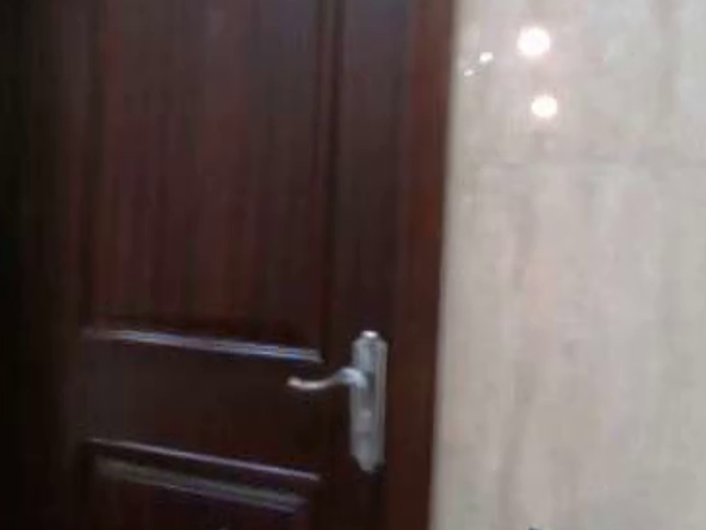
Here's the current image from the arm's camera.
The distance from the camera to point (x=91, y=192) comes out to 1.036 metres.
The picture puts point (x=89, y=182) at a depth of 1.038 metres.
Point (x=194, y=118) appears at a camera distance of 0.988 metres.
Weighing point (x=449, y=2) against point (x=231, y=248) for camera distance, the nearer is point (x=449, y=2).
The z-distance from the camera to point (x=91, y=382) is 1.023 metres.
Point (x=2, y=426) appears at a camera distance of 1.035 metres.
